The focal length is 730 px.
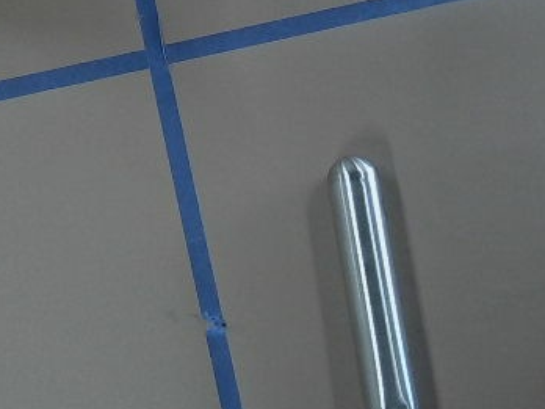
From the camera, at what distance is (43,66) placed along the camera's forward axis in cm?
35.7

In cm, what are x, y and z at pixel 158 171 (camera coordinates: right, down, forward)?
(-5.7, -1.6, 36.0)

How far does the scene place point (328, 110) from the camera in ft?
1.188

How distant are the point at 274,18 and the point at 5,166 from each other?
154 mm

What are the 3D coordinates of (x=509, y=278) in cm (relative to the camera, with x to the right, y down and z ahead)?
(11.6, 3.6, 36.5)

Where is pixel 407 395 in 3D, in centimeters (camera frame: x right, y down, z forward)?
(6.3, 9.0, 35.1)

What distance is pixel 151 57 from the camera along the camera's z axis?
359mm

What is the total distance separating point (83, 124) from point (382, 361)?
185mm

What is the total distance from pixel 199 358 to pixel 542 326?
6.62 inches

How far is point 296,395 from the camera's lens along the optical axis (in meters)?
0.363

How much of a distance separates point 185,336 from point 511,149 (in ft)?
0.606

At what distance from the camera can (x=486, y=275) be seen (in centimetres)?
36.5

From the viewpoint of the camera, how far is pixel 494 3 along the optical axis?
0.364 meters

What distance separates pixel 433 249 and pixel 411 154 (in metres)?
0.048

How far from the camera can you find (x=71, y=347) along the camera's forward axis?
359 millimetres

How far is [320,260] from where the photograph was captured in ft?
1.189

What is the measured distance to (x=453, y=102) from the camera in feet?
1.193

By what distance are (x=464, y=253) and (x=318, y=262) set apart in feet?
0.234
